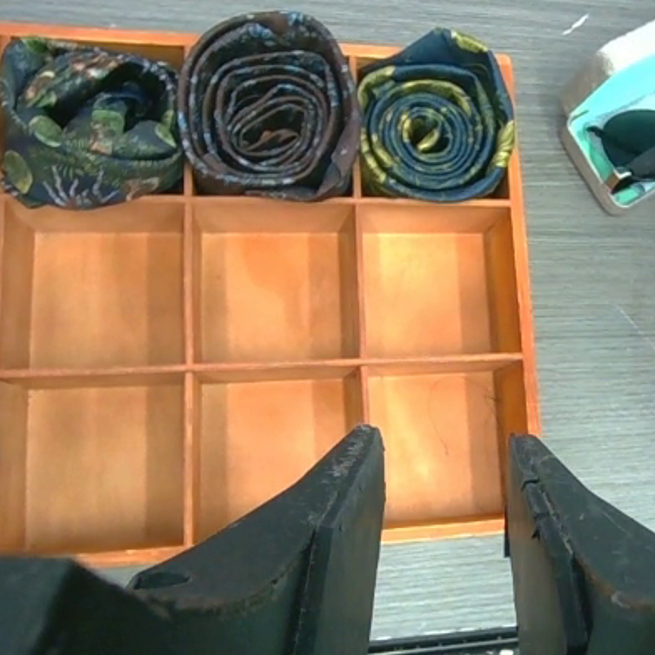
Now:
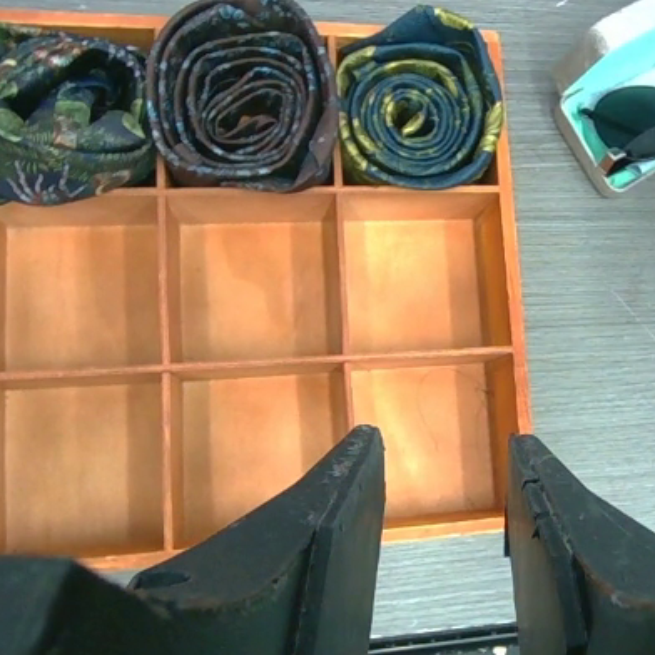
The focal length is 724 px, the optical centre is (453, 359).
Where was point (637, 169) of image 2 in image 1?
[641, 188]
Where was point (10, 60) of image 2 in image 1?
[49, 72]
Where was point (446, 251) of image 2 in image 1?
[458, 263]
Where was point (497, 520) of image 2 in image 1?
[499, 522]
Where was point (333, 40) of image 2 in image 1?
[354, 60]
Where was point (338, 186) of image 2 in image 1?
[356, 197]
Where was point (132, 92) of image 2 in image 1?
[164, 104]
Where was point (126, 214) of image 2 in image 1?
[151, 221]
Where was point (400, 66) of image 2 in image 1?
[416, 85]
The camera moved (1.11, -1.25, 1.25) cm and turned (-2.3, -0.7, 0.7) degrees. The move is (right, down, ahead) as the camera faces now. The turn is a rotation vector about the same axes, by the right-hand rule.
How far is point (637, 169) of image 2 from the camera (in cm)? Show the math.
In image 1: (641, 188)
Lens distortion: small
Corrected for the turn = (641, 188) rotated by (2.3, 0.7, -0.7) degrees = (650, 154)
Disparity in y = 154 - 169 = -15 px
Pixels from centre = 154 - 359 = -205 px
Depth = (focal length * move down - pixels from centre * move ahead) / disparity = (724 * (-1.25) - (-205) * 1.25) / (-15) = (-905 - (-256.25)) / (-15) = -648.75 / (-15) = 43.2 cm
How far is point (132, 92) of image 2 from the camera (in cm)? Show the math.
In image 1: (164, 104)
Lens distortion: small
Corrected for the turn = (164, 104) rotated by (2.3, 0.7, -0.7) degrees = (167, 76)
Disparity in x = 167 - 132 = 35 px
Pixels from centre = 167 - 453 = -286 px
Depth = (focal length * move right - pixels from centre * move ahead) / disparity = (724 * 1.11 - (-286) * 1.25) / 35 = (803.64 - (-357.5)) / 35 = 1161.14 / 35 = 33.2 cm
